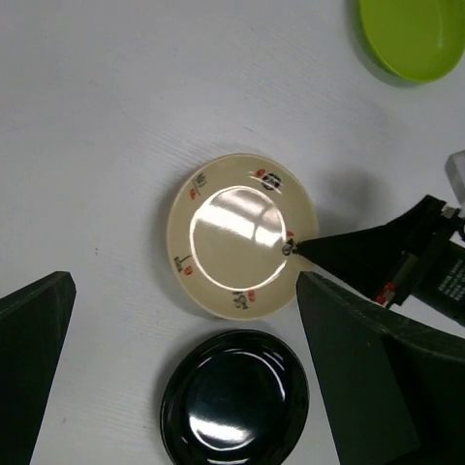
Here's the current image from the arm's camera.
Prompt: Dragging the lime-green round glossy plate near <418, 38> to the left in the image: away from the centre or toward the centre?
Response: toward the centre

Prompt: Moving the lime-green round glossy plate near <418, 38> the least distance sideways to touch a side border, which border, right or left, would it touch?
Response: right

